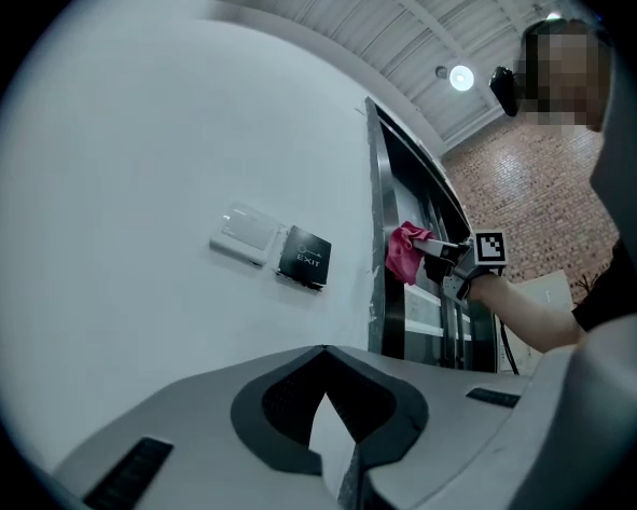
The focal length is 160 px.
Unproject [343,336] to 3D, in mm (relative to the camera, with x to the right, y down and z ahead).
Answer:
(43, 146, 267)

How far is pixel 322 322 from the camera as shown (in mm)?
257

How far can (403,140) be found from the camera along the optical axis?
108.0 cm

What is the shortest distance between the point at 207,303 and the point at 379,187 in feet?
1.651

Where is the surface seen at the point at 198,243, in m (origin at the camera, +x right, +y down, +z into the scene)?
(-0.166, -0.017, 0.200)

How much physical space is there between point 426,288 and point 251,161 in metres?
1.028

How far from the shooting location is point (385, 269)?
32.1 cm

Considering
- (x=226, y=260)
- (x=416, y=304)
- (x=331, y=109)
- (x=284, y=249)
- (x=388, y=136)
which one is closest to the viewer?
(x=226, y=260)

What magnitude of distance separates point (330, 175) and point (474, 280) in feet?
1.304

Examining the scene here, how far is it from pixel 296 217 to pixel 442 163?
4.588 meters

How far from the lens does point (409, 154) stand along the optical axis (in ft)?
3.623

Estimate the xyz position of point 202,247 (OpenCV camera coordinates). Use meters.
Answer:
(-0.161, -0.011, 0.201)

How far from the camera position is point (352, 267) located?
333mm

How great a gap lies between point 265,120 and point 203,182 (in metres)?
0.270

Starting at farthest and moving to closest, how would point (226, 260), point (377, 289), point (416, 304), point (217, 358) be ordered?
point (416, 304) → point (377, 289) → point (226, 260) → point (217, 358)

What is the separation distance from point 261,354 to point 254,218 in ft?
0.653

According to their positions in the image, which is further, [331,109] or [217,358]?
[331,109]

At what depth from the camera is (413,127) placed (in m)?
2.683

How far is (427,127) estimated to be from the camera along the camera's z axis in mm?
2669

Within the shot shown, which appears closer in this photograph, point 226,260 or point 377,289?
point 226,260

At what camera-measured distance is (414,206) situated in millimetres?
1190

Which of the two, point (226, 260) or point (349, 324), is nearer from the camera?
point (226, 260)

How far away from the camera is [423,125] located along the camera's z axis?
264.8 cm
